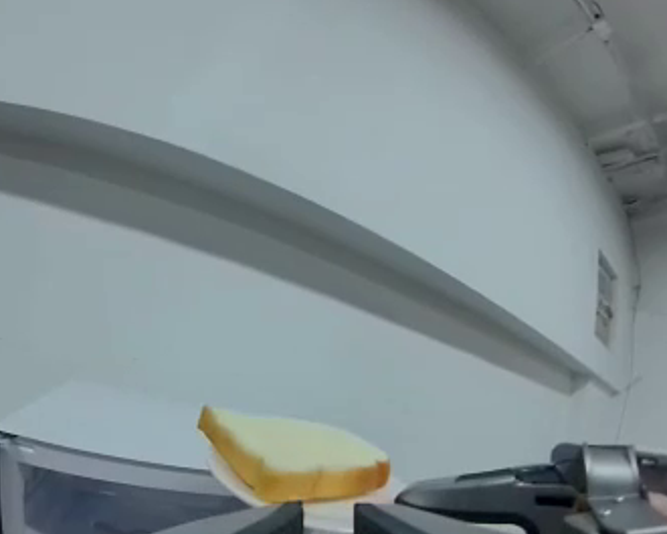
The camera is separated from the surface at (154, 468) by 237 mm.
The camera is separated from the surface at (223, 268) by 783 mm.
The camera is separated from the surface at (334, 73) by 890 mm.
